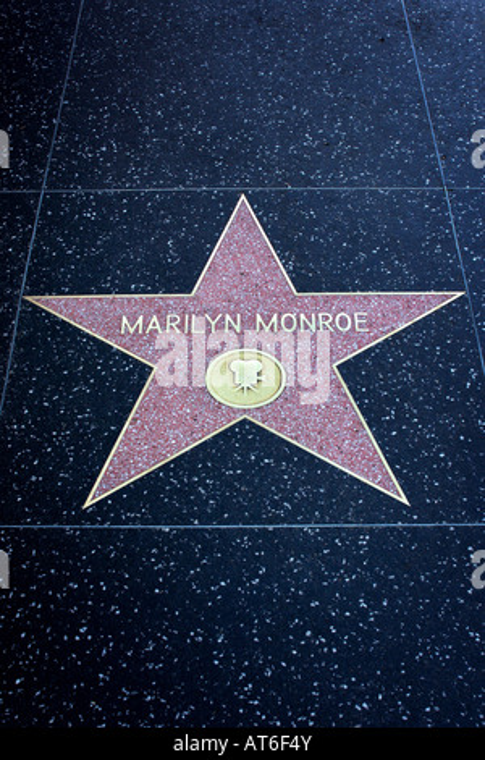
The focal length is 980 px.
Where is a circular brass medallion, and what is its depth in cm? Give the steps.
Location: (244, 379)
Edge pixels: (206, 377), (285, 379)
Size in the image = sqrt((285 - 206)^2 + (379 - 377)^2) = 79 px
Actual size ≈ 15.4 cm
Depth = focal length * actual size / size in the image = 980 * 15.4 / 79 = 191.0 cm
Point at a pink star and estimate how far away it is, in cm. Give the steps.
Location: (248, 299)
Edge pixels: (28, 299), (461, 293)
Size in the image = sqrt((461 - 28)^2 + (299 - 293)^2) = 433 px
Actual size ≈ 86.8 cm
Depth = focal length * actual size / size in the image = 980 * 86.8 / 433 = 196.5 cm
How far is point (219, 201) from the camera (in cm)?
219.0
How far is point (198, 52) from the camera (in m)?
2.51
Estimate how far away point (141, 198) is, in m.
2.20
